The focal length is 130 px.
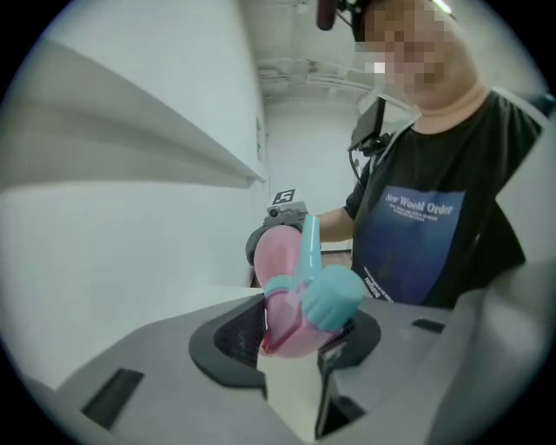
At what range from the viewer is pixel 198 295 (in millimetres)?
541

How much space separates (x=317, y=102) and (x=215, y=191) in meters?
2.673

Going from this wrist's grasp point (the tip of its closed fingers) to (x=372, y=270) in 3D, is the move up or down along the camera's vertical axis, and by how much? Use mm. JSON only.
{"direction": "down", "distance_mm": 23}

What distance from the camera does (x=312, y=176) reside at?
2.279m

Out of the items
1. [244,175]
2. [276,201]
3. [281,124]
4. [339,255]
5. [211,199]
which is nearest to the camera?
[276,201]

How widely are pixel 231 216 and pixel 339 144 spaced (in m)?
2.376

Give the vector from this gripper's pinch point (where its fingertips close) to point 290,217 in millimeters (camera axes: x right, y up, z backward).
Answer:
(13, 61, -164)

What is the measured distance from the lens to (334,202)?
238.4cm

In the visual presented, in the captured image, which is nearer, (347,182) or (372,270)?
(372,270)

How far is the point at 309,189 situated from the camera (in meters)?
2.319

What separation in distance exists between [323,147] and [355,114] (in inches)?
44.81

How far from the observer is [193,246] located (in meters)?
0.547

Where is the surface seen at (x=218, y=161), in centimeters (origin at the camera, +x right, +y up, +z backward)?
(-40.4, 39.3, -76.7)

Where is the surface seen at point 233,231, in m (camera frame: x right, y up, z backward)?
(-0.408, -0.089, -1.095)

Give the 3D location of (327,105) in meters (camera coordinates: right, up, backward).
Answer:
(0.913, 2.271, -1.996)

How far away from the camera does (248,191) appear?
1633mm

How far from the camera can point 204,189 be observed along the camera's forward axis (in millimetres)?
657

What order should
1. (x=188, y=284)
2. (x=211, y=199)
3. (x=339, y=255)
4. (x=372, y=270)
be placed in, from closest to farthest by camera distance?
(x=372, y=270), (x=188, y=284), (x=211, y=199), (x=339, y=255)

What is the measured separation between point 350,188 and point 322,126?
130.4 cm

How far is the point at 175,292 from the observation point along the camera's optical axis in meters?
0.397

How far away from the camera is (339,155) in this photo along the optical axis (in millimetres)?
2221

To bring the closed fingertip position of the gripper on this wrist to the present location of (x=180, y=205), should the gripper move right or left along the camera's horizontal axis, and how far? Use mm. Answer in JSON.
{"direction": "left", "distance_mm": 422}

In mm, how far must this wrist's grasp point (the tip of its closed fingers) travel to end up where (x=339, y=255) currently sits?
2897

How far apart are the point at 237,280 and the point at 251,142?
4.241ft

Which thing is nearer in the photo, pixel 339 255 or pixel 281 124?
pixel 281 124

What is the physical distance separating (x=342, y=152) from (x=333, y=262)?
214.2 centimetres

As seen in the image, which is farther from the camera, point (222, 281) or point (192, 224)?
point (222, 281)
